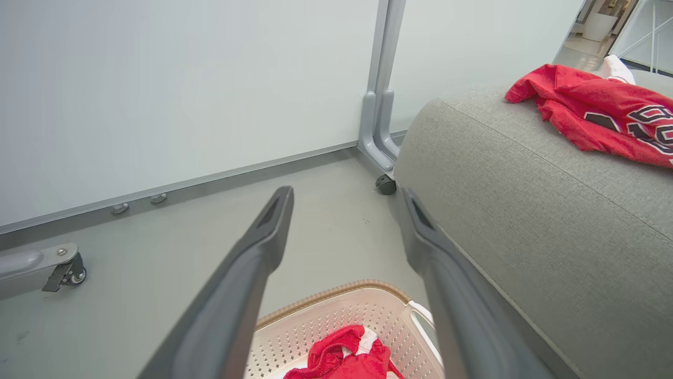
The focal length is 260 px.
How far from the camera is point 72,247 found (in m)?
0.448

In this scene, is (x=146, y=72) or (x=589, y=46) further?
(x=589, y=46)

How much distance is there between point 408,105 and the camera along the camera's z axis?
2.662 ft

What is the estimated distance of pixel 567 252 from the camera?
31.1 centimetres

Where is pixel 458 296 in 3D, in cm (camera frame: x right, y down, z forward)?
(3.0, 2.8, 6.3)

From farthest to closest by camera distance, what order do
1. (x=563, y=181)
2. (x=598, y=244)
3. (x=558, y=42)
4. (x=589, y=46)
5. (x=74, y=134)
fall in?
(x=589, y=46) → (x=558, y=42) → (x=74, y=134) → (x=563, y=181) → (x=598, y=244)

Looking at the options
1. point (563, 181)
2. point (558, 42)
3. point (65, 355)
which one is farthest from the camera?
point (558, 42)

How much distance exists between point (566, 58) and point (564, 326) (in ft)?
10.113

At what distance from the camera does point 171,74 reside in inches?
18.28

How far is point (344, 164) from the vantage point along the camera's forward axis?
82.7 centimetres

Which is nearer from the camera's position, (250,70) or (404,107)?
(250,70)

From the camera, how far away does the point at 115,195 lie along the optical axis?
21.22 inches

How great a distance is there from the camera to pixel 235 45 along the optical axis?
488 millimetres

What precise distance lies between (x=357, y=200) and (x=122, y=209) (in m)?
0.585

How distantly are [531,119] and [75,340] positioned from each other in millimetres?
816

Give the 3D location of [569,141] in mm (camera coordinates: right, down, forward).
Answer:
(321, -55, 345)

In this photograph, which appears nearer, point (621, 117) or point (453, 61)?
point (621, 117)

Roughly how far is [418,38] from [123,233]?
0.867m

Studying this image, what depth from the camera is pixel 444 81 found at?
0.822 meters

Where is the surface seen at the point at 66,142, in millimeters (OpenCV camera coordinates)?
(-487, -70, 440)

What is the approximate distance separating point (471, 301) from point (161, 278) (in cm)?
59.7

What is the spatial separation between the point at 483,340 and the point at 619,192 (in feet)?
1.256

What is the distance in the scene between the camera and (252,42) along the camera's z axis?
1.644 feet
